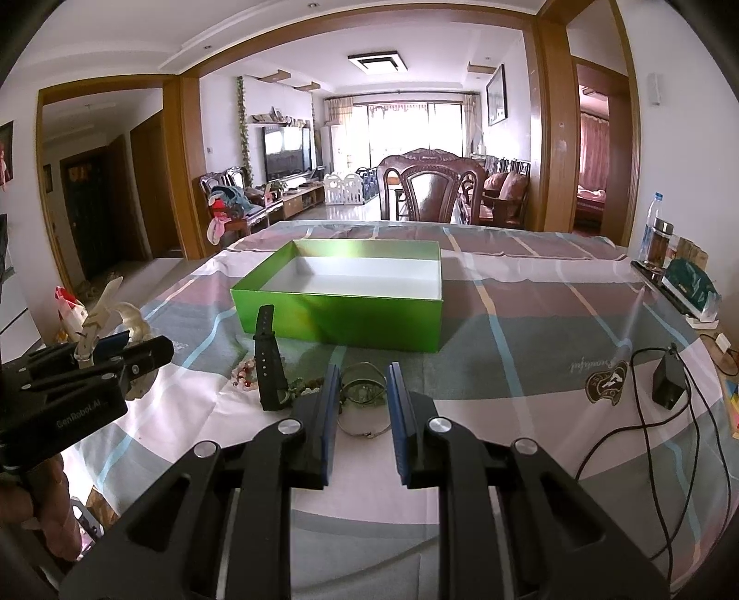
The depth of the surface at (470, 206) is 1.06 m.
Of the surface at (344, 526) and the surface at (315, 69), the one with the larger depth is the surface at (315, 69).
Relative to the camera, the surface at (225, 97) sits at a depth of 2.79 m.
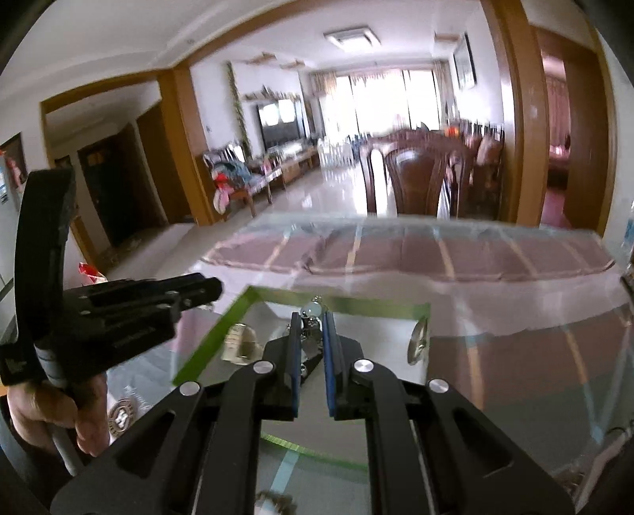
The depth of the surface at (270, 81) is 3.80 m.
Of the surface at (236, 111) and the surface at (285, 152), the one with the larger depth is the surface at (285, 152).
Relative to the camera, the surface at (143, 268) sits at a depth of 2.52 m.
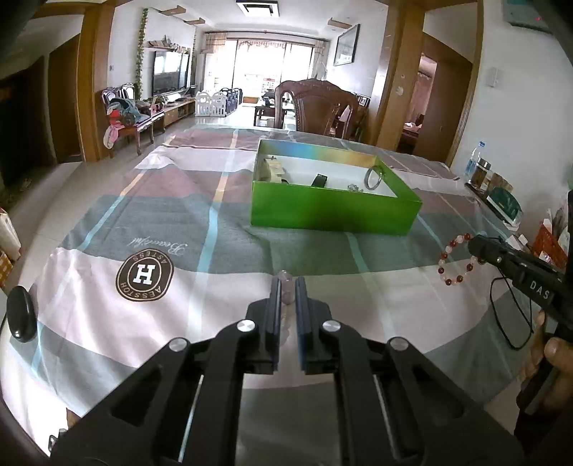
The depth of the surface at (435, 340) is 0.20 m.
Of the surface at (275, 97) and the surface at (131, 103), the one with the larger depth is the surface at (131, 103).
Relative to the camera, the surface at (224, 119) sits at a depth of 4.07 m.
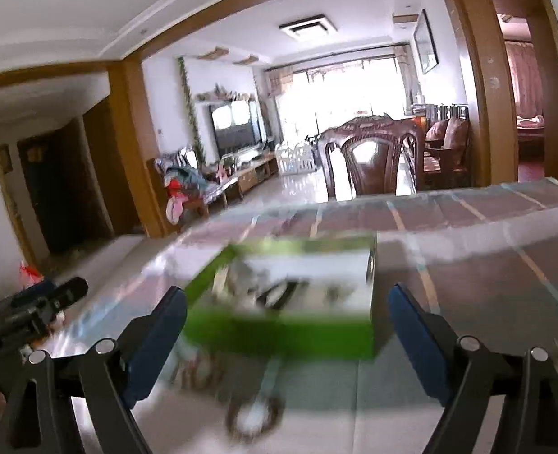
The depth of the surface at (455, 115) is 2.45 m.
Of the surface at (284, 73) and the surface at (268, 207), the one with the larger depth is the surface at (284, 73).
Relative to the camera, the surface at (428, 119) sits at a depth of 3.72 m.
